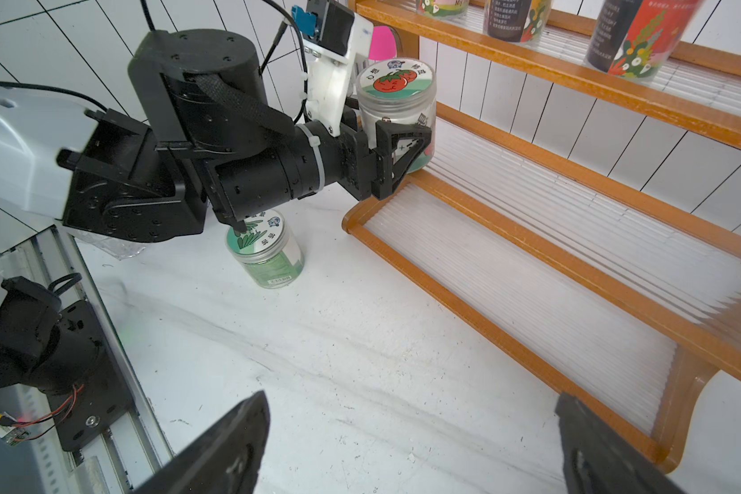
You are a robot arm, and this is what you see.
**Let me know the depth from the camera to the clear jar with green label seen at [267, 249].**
40.0 centimeters.

